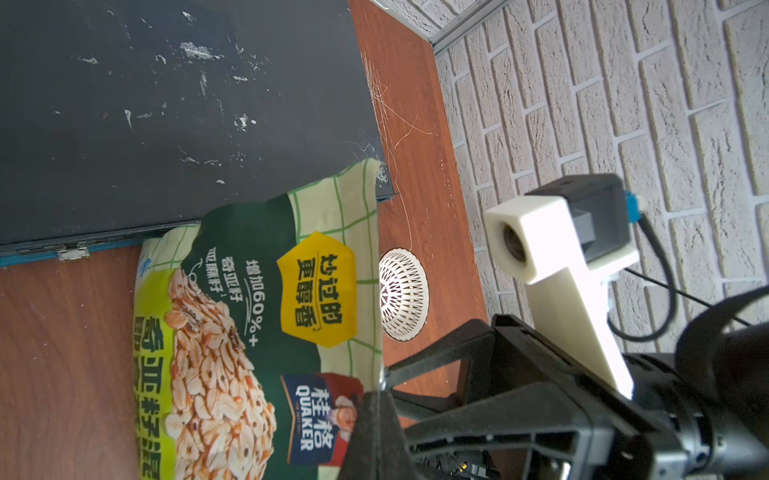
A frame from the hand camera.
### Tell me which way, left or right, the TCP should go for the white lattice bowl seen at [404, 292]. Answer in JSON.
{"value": "right"}

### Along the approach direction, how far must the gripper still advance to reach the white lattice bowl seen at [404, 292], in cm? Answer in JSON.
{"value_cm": 26.3}

